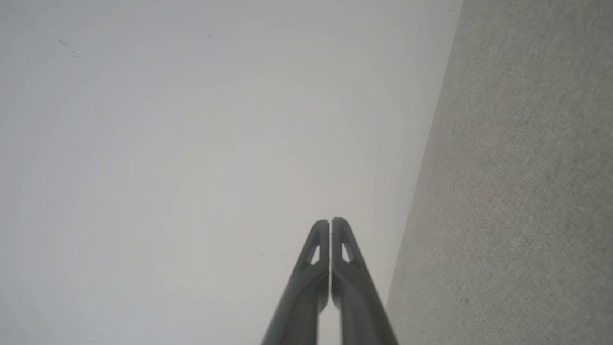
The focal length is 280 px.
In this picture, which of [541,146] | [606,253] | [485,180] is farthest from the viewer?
[485,180]

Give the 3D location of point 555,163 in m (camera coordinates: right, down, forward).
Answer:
(0.158, -0.006, 0.161)

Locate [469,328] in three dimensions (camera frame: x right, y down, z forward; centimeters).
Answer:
(16.2, 15.6, 25.8)

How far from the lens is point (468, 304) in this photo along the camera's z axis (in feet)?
0.850

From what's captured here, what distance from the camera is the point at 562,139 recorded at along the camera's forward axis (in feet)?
0.516

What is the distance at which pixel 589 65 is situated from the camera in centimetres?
14.0

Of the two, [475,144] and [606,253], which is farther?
[475,144]

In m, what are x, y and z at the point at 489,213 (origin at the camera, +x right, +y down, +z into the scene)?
(0.162, 0.037, 0.231)

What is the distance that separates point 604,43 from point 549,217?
0.104m

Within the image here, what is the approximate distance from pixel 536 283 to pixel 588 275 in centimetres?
4.2

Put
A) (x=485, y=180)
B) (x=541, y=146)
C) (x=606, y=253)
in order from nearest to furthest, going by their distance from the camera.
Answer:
(x=606, y=253), (x=541, y=146), (x=485, y=180)

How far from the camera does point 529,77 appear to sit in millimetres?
192

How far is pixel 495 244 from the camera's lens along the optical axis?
221 mm

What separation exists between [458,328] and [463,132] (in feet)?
0.708

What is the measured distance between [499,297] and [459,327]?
9.5cm

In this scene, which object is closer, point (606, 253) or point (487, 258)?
point (606, 253)

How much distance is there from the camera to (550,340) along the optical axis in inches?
6.17

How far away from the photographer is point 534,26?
0.621 ft

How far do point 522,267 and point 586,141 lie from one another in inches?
3.86

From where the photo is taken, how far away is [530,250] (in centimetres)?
17.9

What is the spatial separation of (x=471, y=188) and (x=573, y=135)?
125 millimetres

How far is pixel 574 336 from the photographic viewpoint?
14.1cm
